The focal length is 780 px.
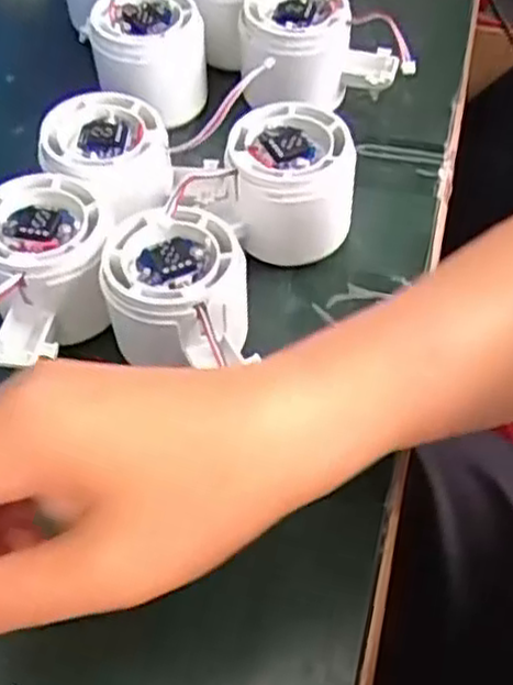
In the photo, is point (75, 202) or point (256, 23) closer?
point (75, 202)

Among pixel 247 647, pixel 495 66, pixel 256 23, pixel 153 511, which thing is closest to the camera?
pixel 153 511

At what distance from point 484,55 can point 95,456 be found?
0.976m

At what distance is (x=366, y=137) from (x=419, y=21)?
0.200m

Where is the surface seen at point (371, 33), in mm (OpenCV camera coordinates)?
(61, -158, 439)

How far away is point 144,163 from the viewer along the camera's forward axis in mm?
365

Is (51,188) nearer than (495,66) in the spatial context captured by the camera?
Yes

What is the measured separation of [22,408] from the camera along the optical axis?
202mm

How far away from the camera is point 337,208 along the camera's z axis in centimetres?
36.2

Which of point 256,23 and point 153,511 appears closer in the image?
point 153,511

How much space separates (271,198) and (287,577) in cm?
16.4

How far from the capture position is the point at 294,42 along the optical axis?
1.366 feet

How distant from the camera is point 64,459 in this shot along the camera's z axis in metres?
0.199

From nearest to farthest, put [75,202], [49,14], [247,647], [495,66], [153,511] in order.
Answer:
[153,511] → [247,647] → [75,202] → [49,14] → [495,66]

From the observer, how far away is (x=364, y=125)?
44.8cm

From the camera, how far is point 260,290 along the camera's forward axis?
37.7 centimetres

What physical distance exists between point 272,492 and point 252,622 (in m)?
0.078

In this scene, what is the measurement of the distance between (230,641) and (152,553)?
0.085 meters

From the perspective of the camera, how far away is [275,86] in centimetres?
42.9

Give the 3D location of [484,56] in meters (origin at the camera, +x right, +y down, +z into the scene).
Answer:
(0.287, -0.349, 1.038)

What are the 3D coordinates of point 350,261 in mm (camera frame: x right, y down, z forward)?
(45, -37, 384)

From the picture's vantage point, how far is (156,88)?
436mm

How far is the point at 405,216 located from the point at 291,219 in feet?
0.235
